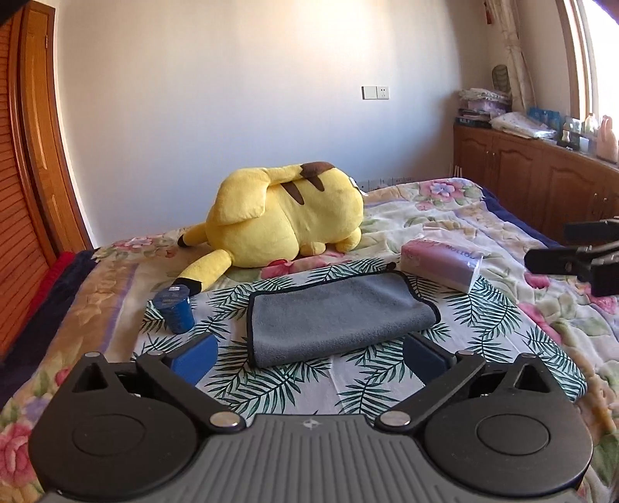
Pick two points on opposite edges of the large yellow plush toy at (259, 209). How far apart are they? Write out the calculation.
Actual span ≈ 21.2 cm
Opposite edges: (248, 168), (273, 260)
Apparent span = √((273 - 248)² + (260 - 168)²) = 95 px
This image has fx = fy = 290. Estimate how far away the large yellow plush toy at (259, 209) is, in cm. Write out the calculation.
Distance = focal length × actual span / apparent span = 290 × 21.2 / 95 = 64.7 cm
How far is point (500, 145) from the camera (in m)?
1.219
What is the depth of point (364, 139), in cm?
152.7
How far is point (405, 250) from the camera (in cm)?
52.1
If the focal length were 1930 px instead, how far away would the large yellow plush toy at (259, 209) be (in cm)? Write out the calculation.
Distance = focal length × actual span / apparent span = 1930 × 21.2 / 95 = 430.7 cm
